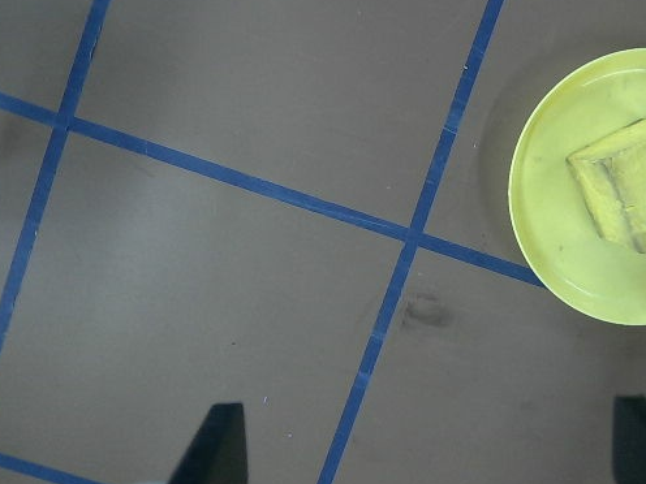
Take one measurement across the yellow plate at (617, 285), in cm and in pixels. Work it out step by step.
Real span ~ 18.4 cm
Opposite edges: (644, 48), (644, 323)
Span in the image = 323 - 48 = 275 px
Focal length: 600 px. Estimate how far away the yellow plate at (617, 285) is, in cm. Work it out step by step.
Distance from the camera = focal length * real span / span in the image = 600 * 18.4 / 275 = 40.1 cm
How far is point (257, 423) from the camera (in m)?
0.419
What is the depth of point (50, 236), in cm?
40.0
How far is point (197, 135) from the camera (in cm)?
39.8
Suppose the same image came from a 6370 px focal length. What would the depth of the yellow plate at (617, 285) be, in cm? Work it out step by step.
Distance from the camera = focal length * real span / span in the image = 6370 * 18.4 / 275 = 426.2 cm
